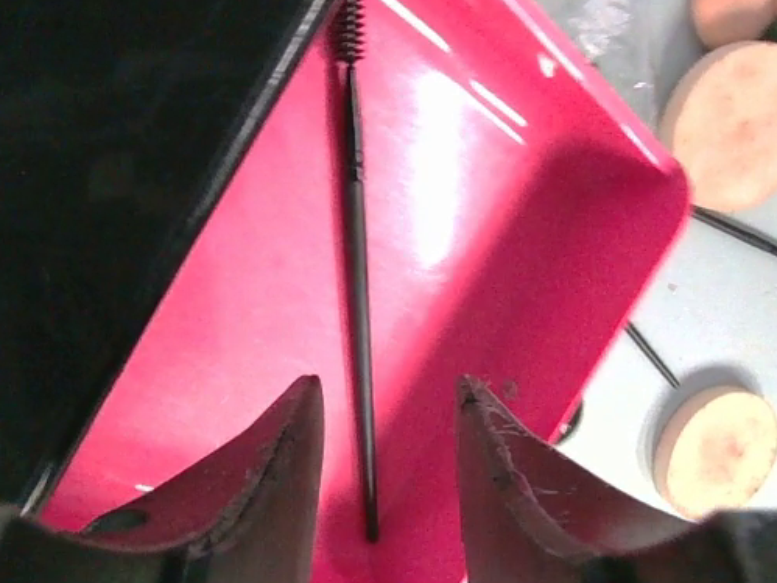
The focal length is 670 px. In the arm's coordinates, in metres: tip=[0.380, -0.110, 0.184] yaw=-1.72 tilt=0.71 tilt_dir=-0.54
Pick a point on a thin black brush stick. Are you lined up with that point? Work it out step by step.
Thin black brush stick: pixel (357, 245)
Spot straight below the gripper: (330, 327)
Error right in the picture ≈ 0.008 m
Error up in the picture ≈ 0.026 m
Picture right, in the arm's axes = (cos(yaw), sin(yaw)) = (cos(-1.72), sin(-1.72)) = (-0.149, -0.989)
Picture up, in the arm's axes = (-sin(yaw), cos(yaw)) = (0.989, -0.149)
Move = error right * picture right + error up * picture up = 0.008 * (-0.149, -0.989) + 0.026 * (0.989, -0.149) = (0.025, -0.012) m
Target = tip + move = (0.380, -0.110) + (0.025, -0.012) = (0.405, -0.122) m
Distance to move = sqrt(0.025^2 + (-0.012)^2) = 0.028 m
Lined up (within 0.02 m)? 0.028 >= 0.02, so no
